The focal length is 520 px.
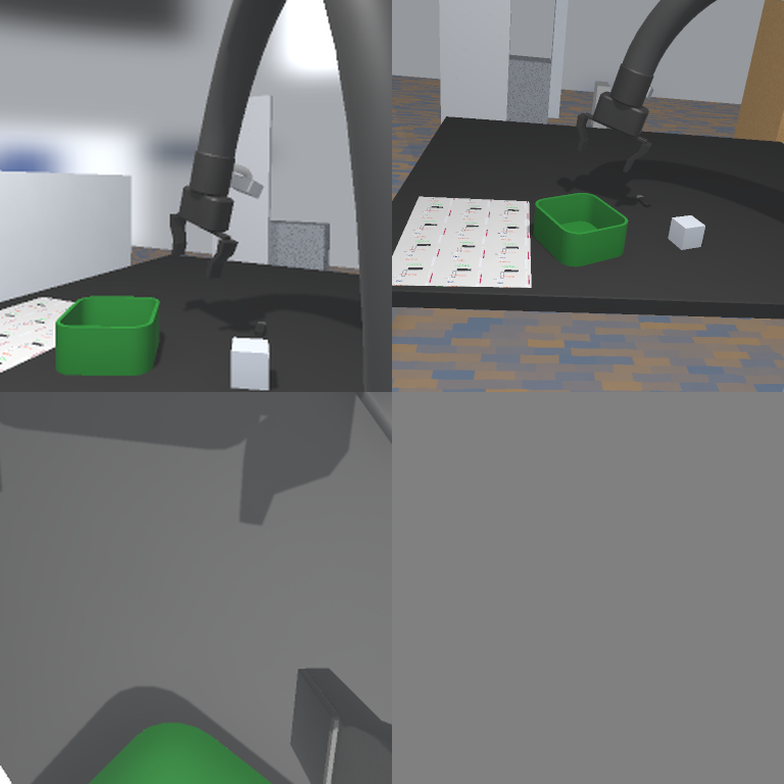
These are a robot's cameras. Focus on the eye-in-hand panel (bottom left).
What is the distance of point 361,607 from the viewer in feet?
0.747

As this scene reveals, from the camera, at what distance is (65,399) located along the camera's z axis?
20.8 cm

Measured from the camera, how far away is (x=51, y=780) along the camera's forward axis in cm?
27.7

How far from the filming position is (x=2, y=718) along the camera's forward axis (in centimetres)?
26.6

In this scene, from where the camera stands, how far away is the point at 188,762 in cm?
23.1

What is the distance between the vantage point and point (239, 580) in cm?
22.8
